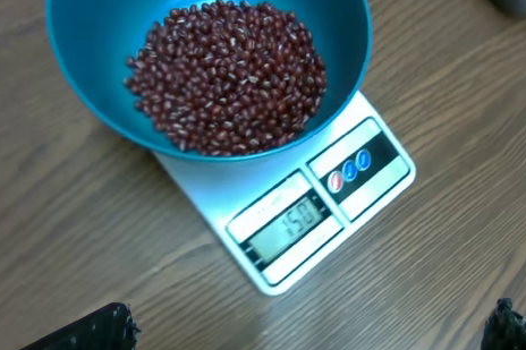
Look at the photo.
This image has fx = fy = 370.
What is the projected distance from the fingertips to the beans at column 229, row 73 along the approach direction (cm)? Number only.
17.6
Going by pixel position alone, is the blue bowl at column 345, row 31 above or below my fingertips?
above
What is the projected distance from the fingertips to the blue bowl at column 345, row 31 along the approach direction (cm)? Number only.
18.6
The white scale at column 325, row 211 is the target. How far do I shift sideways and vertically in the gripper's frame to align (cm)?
right by 0.8, down by 5.8
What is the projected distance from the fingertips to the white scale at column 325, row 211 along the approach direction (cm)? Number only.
16.7
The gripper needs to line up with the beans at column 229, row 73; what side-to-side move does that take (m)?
left by 0.055
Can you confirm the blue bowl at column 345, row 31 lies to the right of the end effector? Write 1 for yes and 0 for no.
1
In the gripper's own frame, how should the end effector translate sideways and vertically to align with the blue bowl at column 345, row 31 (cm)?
right by 2.0, up by 6.3
